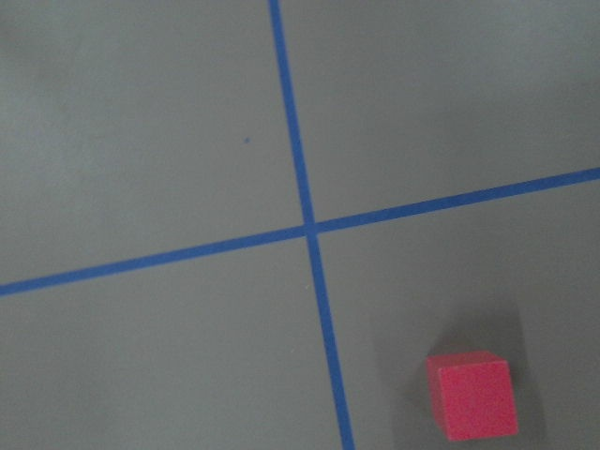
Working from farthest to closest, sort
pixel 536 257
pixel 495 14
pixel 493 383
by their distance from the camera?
pixel 495 14
pixel 536 257
pixel 493 383

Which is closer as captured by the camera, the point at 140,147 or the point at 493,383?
the point at 493,383

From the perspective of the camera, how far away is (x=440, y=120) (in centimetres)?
38.9

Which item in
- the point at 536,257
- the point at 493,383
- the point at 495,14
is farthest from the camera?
the point at 495,14

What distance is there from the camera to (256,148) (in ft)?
1.312

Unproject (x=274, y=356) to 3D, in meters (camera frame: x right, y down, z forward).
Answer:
(-0.022, 0.113, 0.378)

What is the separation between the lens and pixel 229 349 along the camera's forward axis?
38.2 centimetres

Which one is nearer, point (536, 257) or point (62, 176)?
point (536, 257)

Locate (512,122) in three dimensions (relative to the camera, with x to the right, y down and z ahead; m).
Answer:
(0.188, -0.092, 0.384)

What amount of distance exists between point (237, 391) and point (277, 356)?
45 mm

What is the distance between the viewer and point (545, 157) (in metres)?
0.379

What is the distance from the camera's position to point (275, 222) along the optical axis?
0.391 meters

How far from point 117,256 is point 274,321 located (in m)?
0.156

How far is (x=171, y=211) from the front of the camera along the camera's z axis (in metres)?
0.400

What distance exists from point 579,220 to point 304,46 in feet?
0.948

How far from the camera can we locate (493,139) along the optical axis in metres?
0.384

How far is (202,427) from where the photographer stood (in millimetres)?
376

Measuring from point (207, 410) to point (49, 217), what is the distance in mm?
231

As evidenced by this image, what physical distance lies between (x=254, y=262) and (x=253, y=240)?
2.0cm

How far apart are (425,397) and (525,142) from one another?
23.6 centimetres

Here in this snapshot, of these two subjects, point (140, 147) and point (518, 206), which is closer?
point (518, 206)

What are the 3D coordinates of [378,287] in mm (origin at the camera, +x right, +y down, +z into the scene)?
(68, 53, 378)

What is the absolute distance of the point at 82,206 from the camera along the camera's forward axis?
0.407 m
